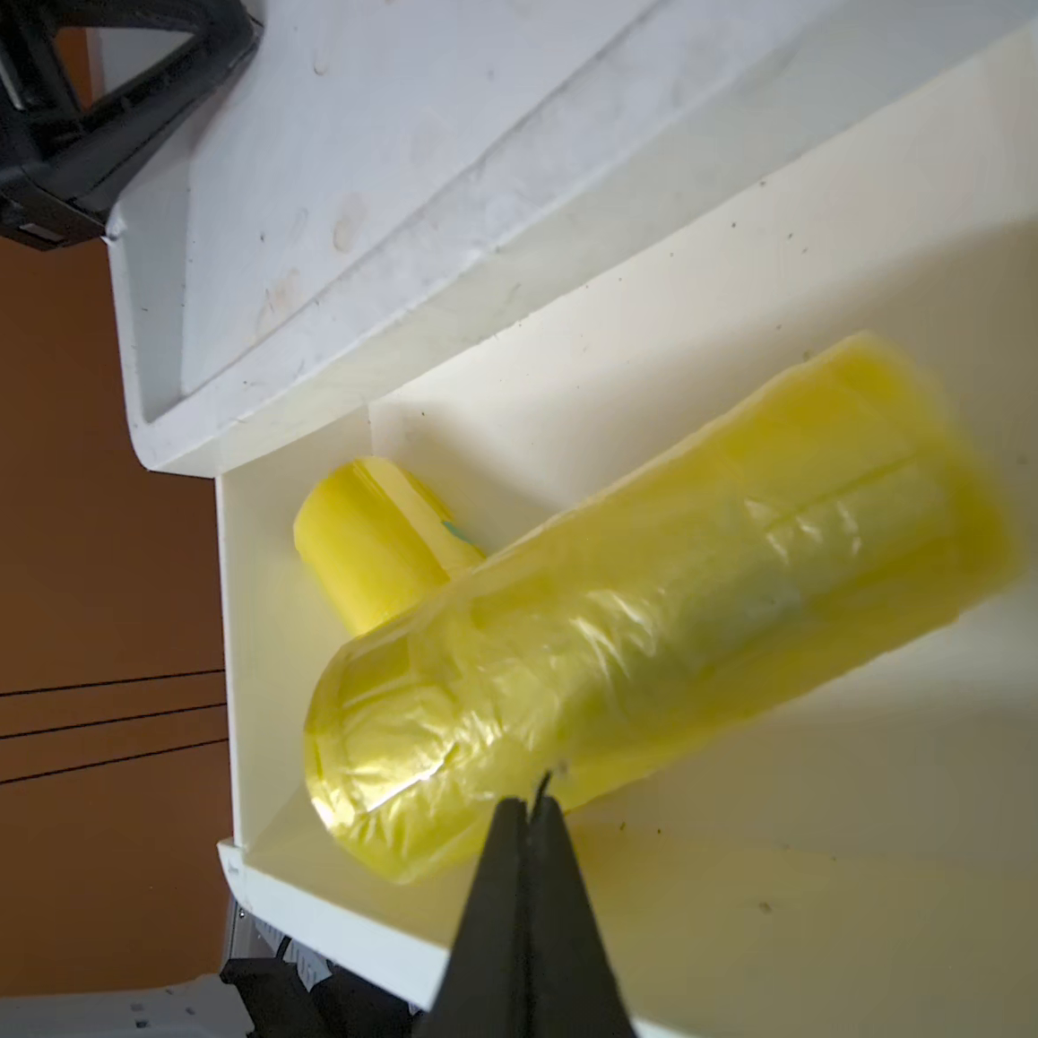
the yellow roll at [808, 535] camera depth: 9.7 cm.
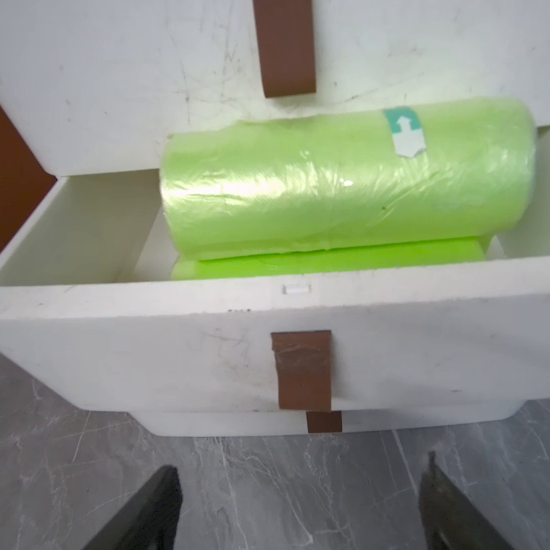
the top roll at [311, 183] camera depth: 11.8 cm.
